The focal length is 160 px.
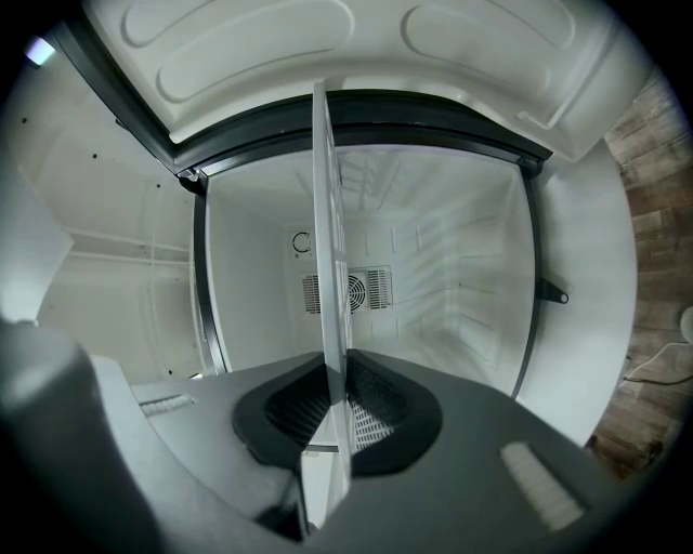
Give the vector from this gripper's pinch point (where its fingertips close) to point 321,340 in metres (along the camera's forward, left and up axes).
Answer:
(0.259, 0.049, -0.103)

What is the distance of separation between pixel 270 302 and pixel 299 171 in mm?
224

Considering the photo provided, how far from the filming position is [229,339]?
17.2 cm

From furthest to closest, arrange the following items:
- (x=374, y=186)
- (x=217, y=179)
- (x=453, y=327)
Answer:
(x=453, y=327) → (x=374, y=186) → (x=217, y=179)

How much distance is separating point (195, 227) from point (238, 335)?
15.0 cm

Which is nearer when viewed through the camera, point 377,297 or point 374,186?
point 374,186

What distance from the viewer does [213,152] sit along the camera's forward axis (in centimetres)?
10.6

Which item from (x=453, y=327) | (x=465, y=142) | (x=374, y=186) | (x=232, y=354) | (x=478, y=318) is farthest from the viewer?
(x=453, y=327)

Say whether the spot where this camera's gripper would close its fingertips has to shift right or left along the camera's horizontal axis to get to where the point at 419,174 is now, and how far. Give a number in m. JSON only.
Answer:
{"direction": "right", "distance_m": 0.104}

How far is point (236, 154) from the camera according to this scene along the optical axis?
0.120m

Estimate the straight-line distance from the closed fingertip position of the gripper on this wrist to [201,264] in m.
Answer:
0.182

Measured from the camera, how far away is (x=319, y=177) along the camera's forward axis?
9.0cm

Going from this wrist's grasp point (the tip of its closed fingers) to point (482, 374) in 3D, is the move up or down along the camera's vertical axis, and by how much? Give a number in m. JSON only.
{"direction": "down", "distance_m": 0.146}

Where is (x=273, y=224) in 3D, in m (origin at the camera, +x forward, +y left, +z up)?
(0.310, 0.146, 0.100)

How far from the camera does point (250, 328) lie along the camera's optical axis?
0.218 m

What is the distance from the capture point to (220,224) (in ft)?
0.560

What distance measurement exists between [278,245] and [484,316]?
434 millimetres

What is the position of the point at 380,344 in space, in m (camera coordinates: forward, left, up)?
(0.359, -0.082, -0.165)

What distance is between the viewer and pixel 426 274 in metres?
0.345

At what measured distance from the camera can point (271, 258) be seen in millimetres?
301

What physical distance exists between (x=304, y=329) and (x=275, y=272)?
0.493 feet

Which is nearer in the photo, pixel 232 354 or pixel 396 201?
pixel 232 354

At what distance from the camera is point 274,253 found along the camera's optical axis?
31.5 centimetres

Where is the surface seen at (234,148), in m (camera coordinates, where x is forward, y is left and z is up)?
(0.111, 0.102, 0.115)

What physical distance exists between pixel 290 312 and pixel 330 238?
0.316 meters

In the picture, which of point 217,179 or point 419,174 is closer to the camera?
point 217,179

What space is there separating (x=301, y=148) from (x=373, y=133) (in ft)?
0.238
